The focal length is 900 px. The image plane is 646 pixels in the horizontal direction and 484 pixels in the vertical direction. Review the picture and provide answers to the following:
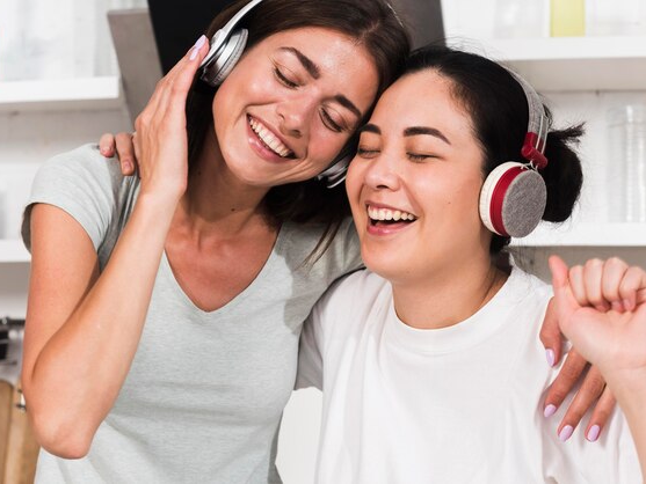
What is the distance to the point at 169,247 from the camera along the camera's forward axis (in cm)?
135

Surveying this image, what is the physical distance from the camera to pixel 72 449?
1109 millimetres

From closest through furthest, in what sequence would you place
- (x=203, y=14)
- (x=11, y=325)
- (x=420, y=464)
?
(x=420, y=464), (x=203, y=14), (x=11, y=325)

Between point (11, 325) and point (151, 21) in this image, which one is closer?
point (151, 21)

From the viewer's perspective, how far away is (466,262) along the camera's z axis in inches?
47.7

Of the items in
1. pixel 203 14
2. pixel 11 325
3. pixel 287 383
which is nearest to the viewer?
pixel 287 383

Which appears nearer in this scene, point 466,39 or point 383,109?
point 383,109

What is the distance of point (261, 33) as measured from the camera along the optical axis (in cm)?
127

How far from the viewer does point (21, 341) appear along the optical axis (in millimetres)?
2188

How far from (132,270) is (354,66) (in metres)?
0.41

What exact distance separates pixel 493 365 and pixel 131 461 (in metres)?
0.55

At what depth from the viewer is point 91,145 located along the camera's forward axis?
1.33 m

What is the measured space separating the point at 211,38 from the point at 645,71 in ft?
3.27

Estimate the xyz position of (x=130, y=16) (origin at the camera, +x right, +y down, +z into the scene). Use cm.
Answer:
(-40, -46, 186)

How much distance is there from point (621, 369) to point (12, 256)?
1390mm

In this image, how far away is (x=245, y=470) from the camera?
1385 millimetres

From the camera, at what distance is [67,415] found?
1.10 metres

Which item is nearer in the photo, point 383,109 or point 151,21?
point 383,109

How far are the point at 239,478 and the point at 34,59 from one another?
124 cm

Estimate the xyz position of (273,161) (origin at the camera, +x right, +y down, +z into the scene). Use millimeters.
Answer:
(-68, -109, 1222)

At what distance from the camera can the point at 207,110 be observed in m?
1.37

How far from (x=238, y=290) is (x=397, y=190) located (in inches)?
12.9

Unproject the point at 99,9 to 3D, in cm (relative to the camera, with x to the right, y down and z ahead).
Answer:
(-54, -56, 219)
